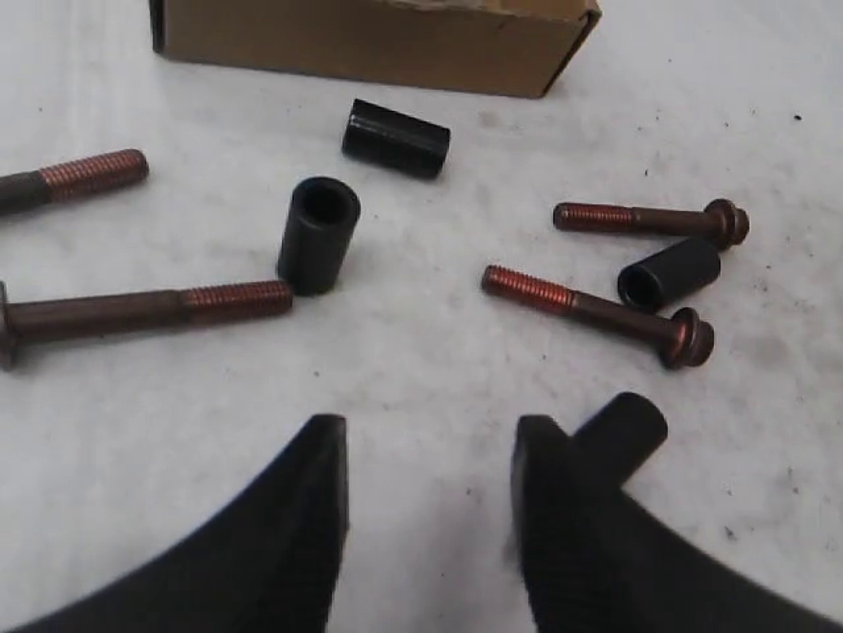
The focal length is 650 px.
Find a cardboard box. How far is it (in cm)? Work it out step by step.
Position in the image: (498, 46)
Endpoints: (156, 48), (577, 48)
Apparent span = 577 - 156 = 421 px
Actual span ≈ 15.1 cm
Depth = focal length · actual span / apparent span = 650 · 15.1 / 421 = 23.3 cm
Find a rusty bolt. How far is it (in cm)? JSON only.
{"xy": [725, 223], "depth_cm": 24.1}
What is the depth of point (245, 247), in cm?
18.7
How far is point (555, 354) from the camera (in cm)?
20.1
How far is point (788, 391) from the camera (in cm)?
22.3
